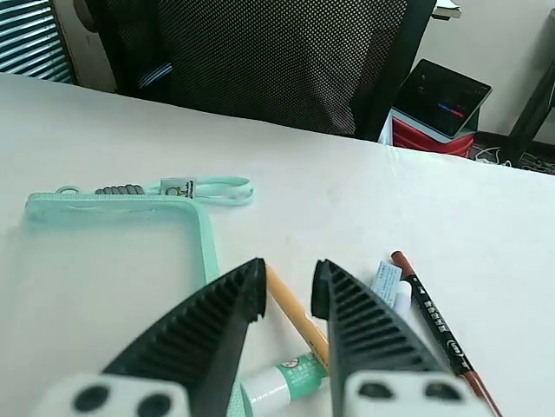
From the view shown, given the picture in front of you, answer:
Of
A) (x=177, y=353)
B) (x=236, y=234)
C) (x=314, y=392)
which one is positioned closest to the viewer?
(x=177, y=353)

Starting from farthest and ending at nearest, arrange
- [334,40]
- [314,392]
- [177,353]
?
[334,40] > [314,392] > [177,353]

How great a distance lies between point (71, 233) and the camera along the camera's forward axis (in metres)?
0.268

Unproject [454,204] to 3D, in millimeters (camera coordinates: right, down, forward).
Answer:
(162, -4, 376)

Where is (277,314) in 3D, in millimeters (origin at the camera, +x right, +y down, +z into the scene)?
(-5, 67, 248)

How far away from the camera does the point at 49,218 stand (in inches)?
10.86

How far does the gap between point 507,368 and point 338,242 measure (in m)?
0.137

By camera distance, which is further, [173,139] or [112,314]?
[173,139]

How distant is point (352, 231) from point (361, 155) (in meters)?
0.120

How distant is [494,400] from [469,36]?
6.897 ft

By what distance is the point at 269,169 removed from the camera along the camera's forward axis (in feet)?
1.190

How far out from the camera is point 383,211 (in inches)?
13.64

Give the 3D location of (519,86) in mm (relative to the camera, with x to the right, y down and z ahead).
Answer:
(1209, -632, 2029)

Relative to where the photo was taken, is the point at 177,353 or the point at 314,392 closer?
the point at 177,353

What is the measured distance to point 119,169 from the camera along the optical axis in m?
0.325

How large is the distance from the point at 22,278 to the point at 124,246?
0.198 ft

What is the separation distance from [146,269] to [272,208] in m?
0.112

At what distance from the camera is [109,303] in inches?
9.15

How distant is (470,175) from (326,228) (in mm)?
203

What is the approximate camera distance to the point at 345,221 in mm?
327

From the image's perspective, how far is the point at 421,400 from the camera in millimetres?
72

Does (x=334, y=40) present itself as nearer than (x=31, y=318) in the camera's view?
No

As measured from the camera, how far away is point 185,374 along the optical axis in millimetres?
84
